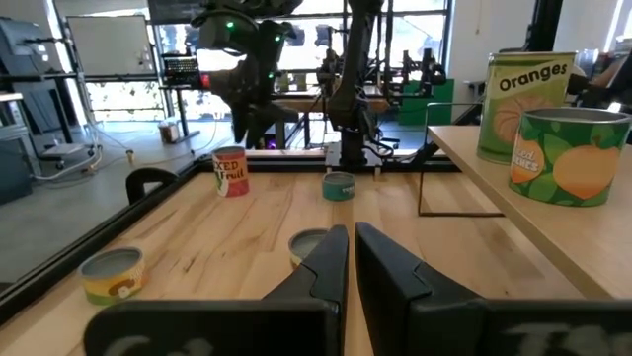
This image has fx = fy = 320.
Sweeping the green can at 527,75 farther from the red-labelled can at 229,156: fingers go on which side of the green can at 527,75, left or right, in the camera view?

left

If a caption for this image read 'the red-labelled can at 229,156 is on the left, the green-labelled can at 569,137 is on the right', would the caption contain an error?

no

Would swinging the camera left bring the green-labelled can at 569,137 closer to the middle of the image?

no

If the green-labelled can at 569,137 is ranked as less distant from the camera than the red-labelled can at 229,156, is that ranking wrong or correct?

correct

